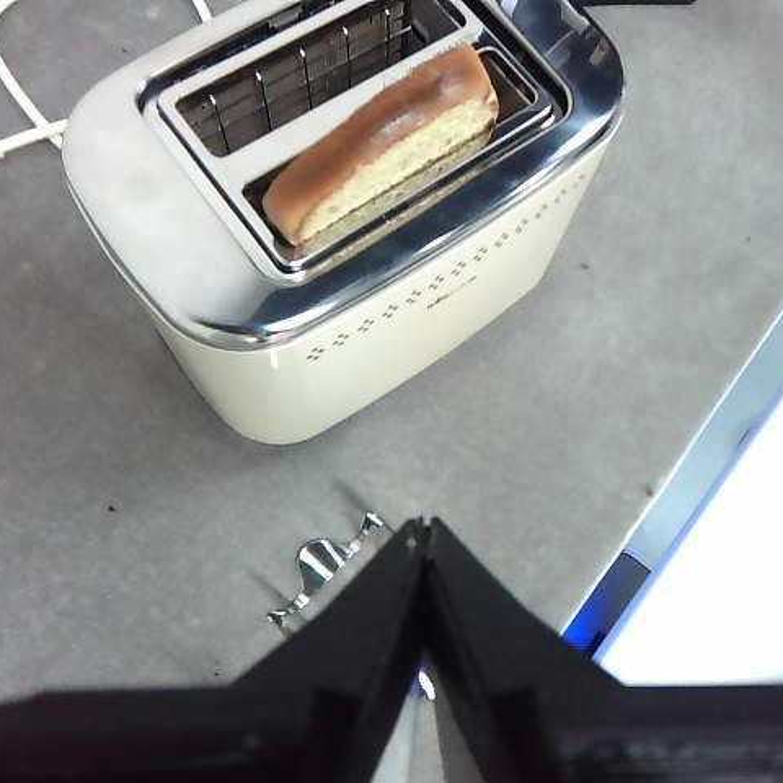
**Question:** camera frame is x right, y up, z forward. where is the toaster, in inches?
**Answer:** [-2.1, 0.9, 11.8]

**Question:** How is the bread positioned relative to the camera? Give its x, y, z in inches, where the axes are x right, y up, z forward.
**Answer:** [0.1, 4.3, 11.6]

